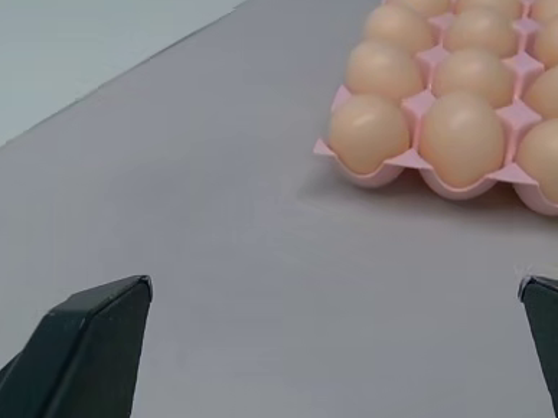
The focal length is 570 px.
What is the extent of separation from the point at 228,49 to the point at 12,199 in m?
0.181

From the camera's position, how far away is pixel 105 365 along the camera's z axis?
7.5 centimetres

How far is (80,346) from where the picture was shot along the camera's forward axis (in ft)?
0.225

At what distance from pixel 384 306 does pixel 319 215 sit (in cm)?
6.3

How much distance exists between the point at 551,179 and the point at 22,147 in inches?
10.92

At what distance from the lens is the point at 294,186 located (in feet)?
0.941

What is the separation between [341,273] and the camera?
23.9 cm

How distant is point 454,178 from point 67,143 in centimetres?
21.4

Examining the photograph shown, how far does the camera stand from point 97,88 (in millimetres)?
373

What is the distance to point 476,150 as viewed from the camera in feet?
0.824

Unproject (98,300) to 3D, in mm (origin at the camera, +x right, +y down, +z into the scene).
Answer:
(-26, 13, 81)

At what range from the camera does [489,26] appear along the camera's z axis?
0.312 m

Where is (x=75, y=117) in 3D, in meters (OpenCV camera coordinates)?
(-0.122, -0.055, 0.348)

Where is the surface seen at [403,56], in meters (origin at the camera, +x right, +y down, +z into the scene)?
(0.063, -0.077, 0.297)

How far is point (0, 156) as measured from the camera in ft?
1.061

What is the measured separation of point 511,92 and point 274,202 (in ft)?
0.414

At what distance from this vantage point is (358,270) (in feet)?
0.787
